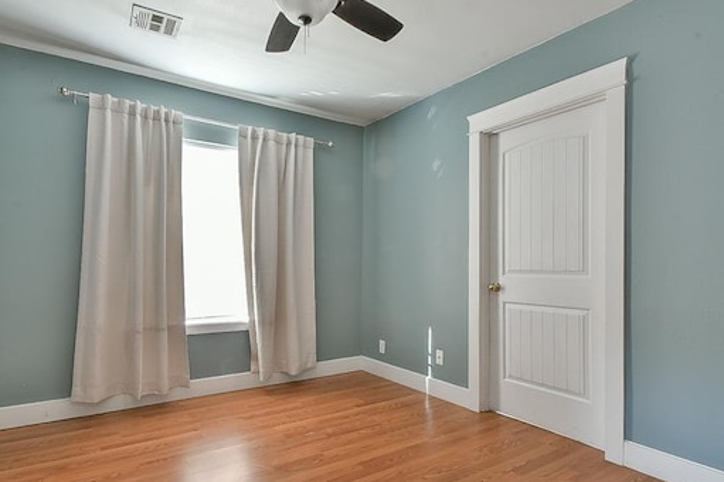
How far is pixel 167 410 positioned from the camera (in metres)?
3.07

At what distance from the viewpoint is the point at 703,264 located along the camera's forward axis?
2.10m

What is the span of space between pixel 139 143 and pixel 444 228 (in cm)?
237

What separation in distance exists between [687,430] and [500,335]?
1189mm

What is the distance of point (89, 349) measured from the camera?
2851 mm

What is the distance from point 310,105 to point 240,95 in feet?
2.10

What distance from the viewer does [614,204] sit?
2399mm

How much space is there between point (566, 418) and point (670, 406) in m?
0.66

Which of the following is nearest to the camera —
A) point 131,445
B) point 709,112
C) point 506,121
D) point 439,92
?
point 709,112

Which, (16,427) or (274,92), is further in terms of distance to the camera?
(274,92)

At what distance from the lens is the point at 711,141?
209cm

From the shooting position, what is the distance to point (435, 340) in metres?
3.55

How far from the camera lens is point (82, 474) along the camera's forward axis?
7.01ft

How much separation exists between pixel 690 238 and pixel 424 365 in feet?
6.95

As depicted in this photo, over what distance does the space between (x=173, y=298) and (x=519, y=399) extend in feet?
8.46

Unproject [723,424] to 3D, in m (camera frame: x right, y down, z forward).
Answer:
(1.63, 0.83, 2.01)

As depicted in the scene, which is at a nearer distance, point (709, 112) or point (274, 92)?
point (709, 112)

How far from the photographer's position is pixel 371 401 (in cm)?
335

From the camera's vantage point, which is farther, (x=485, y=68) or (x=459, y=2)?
(x=485, y=68)

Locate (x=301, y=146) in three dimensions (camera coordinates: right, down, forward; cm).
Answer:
(-55, -85, 390)

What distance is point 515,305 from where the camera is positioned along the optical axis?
10.00 feet

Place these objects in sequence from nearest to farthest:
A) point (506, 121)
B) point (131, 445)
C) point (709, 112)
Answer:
point (709, 112), point (131, 445), point (506, 121)

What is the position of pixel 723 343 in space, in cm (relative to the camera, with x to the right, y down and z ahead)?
(164, 47, 202)
